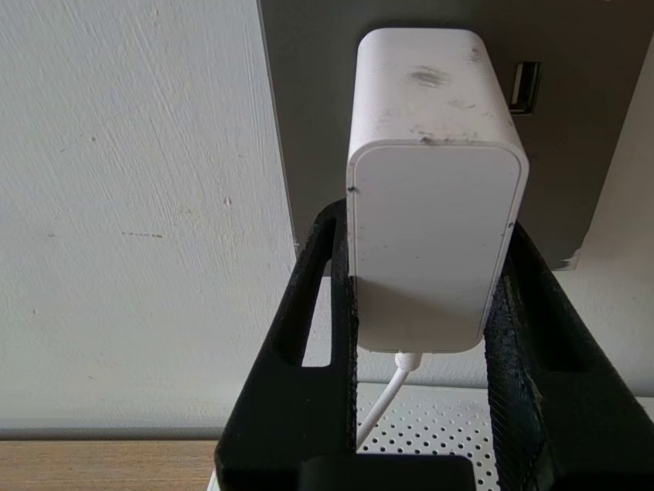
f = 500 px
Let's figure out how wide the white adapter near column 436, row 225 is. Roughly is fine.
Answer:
3 cm
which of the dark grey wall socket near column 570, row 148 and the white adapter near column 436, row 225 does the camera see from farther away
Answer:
The dark grey wall socket
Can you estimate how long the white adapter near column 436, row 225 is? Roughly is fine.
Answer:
7 cm
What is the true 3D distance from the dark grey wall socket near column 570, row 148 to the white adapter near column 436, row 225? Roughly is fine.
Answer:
7 cm
